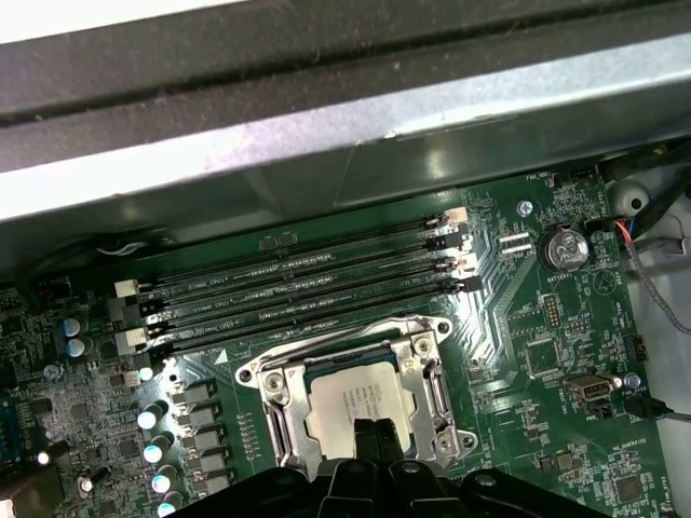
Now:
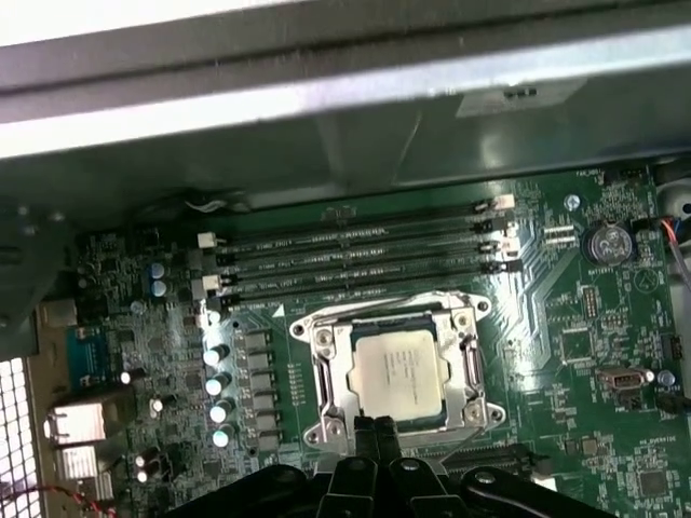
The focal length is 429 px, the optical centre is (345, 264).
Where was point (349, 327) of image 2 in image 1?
[301, 367]
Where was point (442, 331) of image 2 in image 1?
[402, 360]
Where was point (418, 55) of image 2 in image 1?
[339, 89]
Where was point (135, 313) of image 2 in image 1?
[50, 378]
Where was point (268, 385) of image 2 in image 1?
[216, 443]
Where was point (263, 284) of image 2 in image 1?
[200, 329]
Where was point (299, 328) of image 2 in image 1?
[246, 374]
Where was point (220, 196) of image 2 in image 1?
[138, 237]
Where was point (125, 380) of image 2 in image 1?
[43, 460]
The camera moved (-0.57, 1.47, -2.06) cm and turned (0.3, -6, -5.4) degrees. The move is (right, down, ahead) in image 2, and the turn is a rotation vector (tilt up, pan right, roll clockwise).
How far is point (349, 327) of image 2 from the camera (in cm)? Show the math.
Same point in image 1: (301, 367)
Lens distortion: small
With the camera's turn undone = (301, 367) rotated by (-0.3, 6, 5.4) degrees = (336, 366)
Disparity in y = 366 - 327 = 39 px
Pixels from centre = 366 - 264 = 102 px
Depth = (focal length · move down - pixels from centre · move ahead) / disparity = (429 · 1.47 - 102 · (-2.06)) / 39 = (630.63 - (-210.12)) / 39 = 840.75 / 39 = 21.6 cm
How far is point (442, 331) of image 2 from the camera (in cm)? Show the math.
Same point in image 1: (402, 360)
Lens distortion: small
With the camera's turn undone = (402, 360) rotated by (-0.3, 6, 5.4) degrees = (439, 371)
Disparity in y = 371 - 331 = 40 px
Pixels from centre = 371 - 264 = 107 px
Depth = (focal length · move down - pixels from centre · move ahead) / disparity = (429 · 1.47 - 107 · (-2.06)) / 40 = (630.63 - (-220.42)) / 40 = 851.05 / 40 = 21.3 cm
